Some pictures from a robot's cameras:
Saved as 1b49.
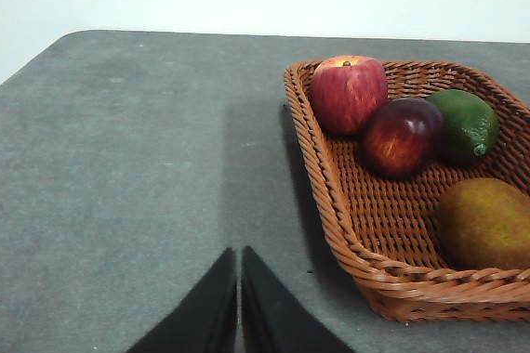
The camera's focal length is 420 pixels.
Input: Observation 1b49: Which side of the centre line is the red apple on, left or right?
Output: right
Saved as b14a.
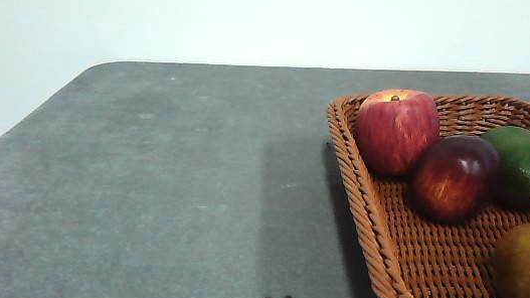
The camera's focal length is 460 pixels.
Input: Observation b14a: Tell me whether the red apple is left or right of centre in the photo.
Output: right
